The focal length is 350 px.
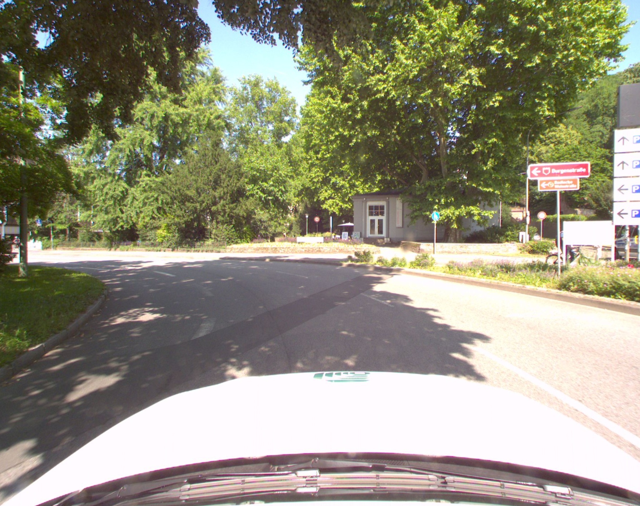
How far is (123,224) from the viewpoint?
3703 centimetres

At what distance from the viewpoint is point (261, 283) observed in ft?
39.6

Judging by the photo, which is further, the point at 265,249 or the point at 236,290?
the point at 265,249

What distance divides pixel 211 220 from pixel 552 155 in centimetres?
7088

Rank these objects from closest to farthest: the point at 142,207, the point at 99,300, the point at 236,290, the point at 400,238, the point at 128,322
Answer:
the point at 128,322, the point at 99,300, the point at 236,290, the point at 400,238, the point at 142,207

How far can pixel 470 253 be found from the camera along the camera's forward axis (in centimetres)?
2397

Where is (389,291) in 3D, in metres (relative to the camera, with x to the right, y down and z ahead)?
(1.97, 1.05, 9.77)

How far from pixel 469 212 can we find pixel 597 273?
23.1 m

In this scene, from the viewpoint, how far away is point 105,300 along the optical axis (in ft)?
31.5

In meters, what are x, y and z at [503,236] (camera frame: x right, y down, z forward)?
(15.42, -1.41, 28.65)

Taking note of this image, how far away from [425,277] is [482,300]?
4.43m

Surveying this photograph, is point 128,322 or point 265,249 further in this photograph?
point 265,249

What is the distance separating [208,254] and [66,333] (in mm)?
24291

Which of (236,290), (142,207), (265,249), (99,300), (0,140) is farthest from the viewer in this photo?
(142,207)

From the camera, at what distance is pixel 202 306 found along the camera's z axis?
8.37 m

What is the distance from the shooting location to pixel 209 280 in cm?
1315

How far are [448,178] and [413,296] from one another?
21167mm

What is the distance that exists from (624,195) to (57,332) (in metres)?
12.1

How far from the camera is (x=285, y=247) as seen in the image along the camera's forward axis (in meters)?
28.7

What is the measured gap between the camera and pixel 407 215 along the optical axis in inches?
1234

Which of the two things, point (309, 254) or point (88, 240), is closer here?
point (309, 254)

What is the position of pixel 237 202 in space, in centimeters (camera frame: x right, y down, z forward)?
(-792, -490, 3440)

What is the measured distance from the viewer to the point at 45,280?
12.5 m
